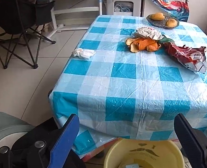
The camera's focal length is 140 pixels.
> Estimate the camera's range to the white wrapper at pixel column 148, row 32.
roughly 376 mm
> Depth of the yellow basin at pixel column 109, row 158 minus depth of the spot at column 186, row 92?
roughly 83 mm
> Estimate the camera's range to the checked tablecloth remain orange peel at pixel column 144, row 44.
roughly 367 mm
> Check whether the crumpled tissue at pixel column 83, row 53 lies at a greater depth than the spot at column 184, row 99. (yes/no)
yes
> depth check: the red crisp bag at pixel column 188, row 55 beyond the spot at column 146, row 104? (yes/no)
yes
> distance from the yellow basin at pixel column 109, row 158 to the crumpled tissue at pixel column 83, row 53?
roughly 278 mm
> What's the camera depth reading for the spot at column 153, row 45?
roughly 369 mm
